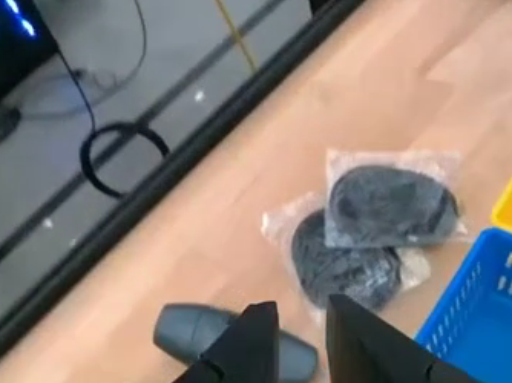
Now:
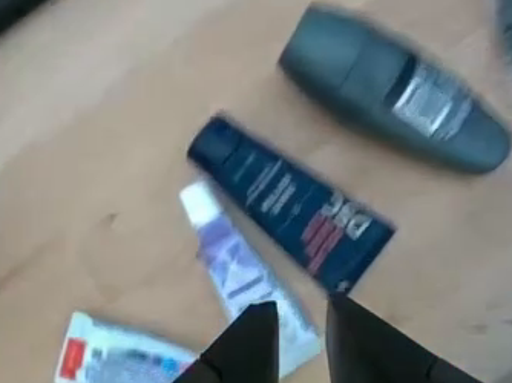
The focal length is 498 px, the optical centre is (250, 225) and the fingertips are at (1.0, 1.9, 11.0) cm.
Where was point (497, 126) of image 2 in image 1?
[307, 348]
